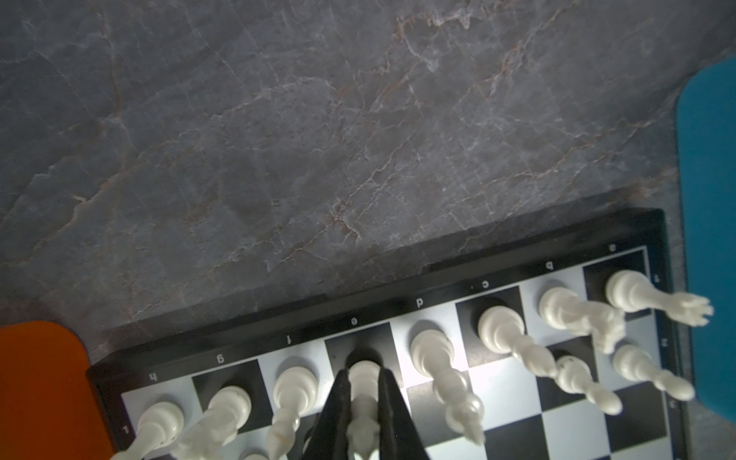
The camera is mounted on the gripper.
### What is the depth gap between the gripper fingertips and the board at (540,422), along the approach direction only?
approximately 0.5 inches

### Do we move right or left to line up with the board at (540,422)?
right

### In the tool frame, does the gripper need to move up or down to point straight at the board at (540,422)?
down

